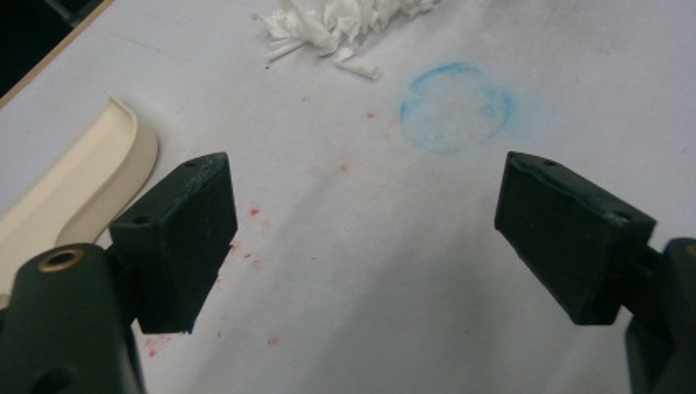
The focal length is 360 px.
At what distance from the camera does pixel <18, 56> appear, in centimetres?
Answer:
I'd estimate 128.2 centimetres.
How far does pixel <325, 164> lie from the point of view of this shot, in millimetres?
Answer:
I'd say 161 millimetres.
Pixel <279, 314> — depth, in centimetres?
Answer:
Roughly 13.4 centimetres.
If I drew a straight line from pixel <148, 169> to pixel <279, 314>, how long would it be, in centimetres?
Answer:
Roughly 12.2 centimetres in a straight line.
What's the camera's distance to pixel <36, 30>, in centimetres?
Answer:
I'd estimate 126.5 centimetres.
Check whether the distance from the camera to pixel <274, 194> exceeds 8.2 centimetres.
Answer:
Yes
